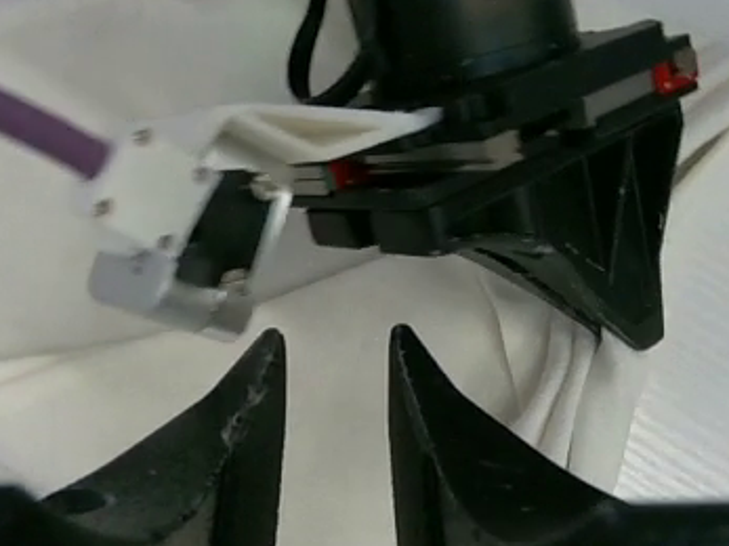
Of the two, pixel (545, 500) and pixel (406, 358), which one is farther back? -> pixel (406, 358)
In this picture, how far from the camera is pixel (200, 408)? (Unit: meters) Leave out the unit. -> 0.11
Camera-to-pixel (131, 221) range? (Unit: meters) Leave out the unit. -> 0.15
